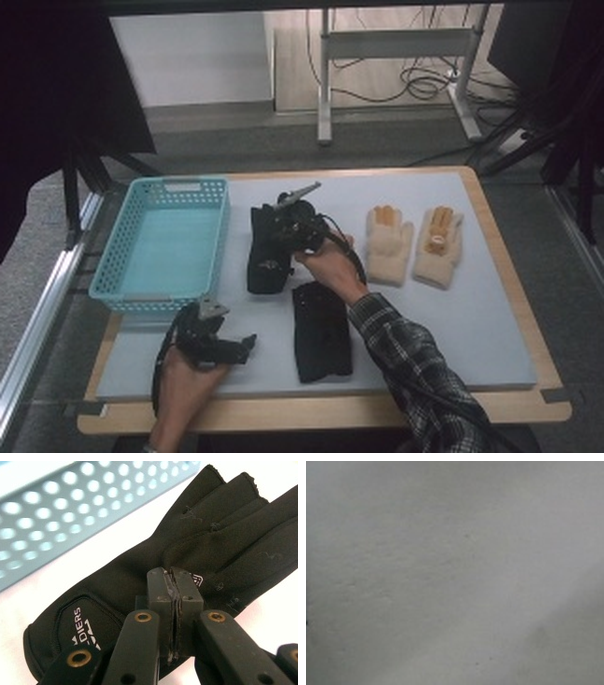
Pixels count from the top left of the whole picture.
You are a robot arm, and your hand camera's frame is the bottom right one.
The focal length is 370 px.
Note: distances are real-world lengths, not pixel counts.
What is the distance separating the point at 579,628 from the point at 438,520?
50mm

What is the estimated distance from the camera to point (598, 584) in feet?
0.337

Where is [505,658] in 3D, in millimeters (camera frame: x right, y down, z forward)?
(13, 22, 94)

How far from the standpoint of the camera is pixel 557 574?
104 millimetres

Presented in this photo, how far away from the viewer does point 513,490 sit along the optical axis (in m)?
0.114

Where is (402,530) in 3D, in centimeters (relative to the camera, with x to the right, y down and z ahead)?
(-1.5, -1.2, 10.8)

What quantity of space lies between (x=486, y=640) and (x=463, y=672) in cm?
1.0

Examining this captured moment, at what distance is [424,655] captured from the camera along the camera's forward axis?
94mm

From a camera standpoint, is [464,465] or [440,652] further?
[464,465]

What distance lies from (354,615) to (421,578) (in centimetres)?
2.1

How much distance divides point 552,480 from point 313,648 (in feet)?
0.284

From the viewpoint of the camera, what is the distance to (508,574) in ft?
0.339

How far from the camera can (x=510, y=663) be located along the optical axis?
0.094 m

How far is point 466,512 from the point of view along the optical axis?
0.111m

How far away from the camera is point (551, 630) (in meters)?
0.097

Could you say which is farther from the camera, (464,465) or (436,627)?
(464,465)

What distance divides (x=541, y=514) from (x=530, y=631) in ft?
0.121

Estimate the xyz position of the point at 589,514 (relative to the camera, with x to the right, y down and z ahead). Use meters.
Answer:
(0.041, -0.018, 0.112)

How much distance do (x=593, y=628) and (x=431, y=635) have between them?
0.142 ft

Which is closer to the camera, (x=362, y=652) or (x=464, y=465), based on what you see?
(x=362, y=652)

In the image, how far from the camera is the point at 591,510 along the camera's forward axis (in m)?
0.112
